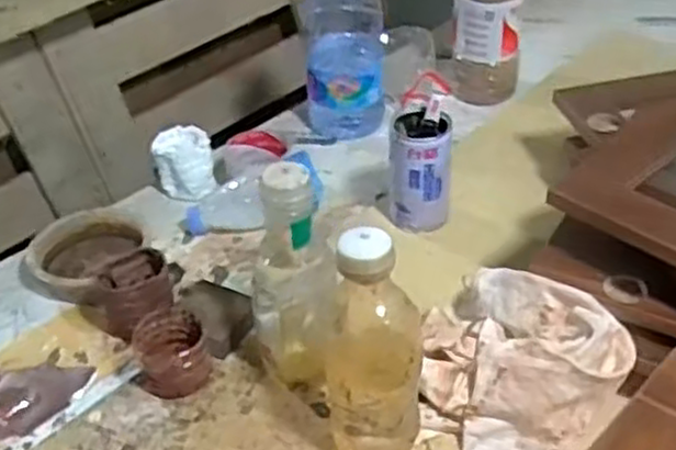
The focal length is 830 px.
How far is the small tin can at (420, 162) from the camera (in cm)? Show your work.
Edge pixels: (433, 94), (428, 231)
True size ≈ 14.5 cm
Apparent size = √((433 − 428)² + (231 − 94)²) = 137 px
Distance from the camera = focal length × true size / apparent size = 830 × 14.5 / 137 = 87.8 cm
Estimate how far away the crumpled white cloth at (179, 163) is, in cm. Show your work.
Edge pixels: (187, 124), (187, 201)
True size ≈ 9.2 cm
Apparent size = 201 − 124 = 77 px
Distance from the camera = focal length × true size / apparent size = 830 × 9.2 / 77 = 99.2 cm
